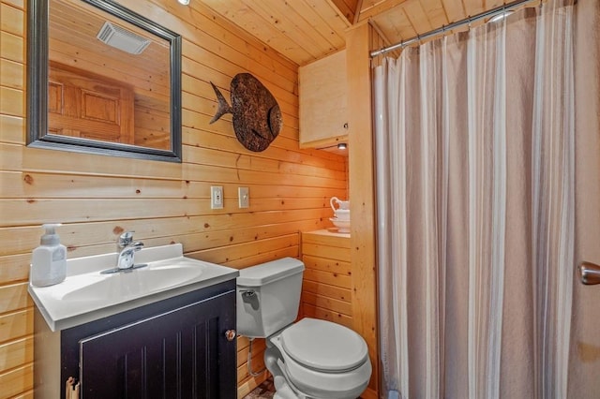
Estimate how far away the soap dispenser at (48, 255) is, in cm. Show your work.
Edges: (48, 223), (47, 286)
Actual span ≈ 20.4 cm
Apparent span = √((48 - 47)² + (286 - 223)²) = 63 px
Focal length ≈ 270 px
Depth = focal length · actual span / apparent span = 270 · 20.4 / 63 = 87.4 cm
